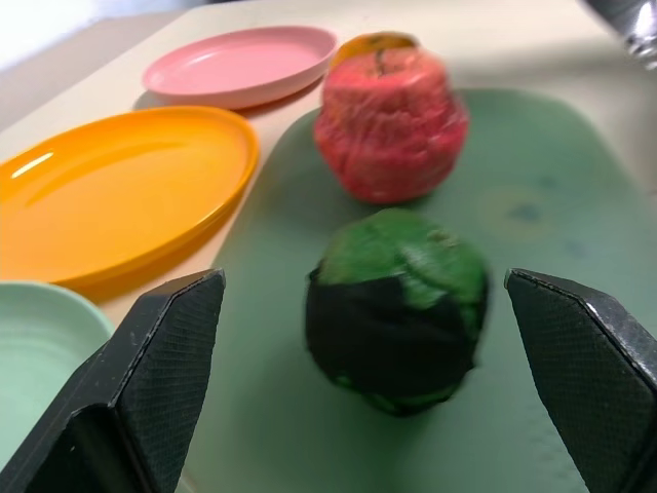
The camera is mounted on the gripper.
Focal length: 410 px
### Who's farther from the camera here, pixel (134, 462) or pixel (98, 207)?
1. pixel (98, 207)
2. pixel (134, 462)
1

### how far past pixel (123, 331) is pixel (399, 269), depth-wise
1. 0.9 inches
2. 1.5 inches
2

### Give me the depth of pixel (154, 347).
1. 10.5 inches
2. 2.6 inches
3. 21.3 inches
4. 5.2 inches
2

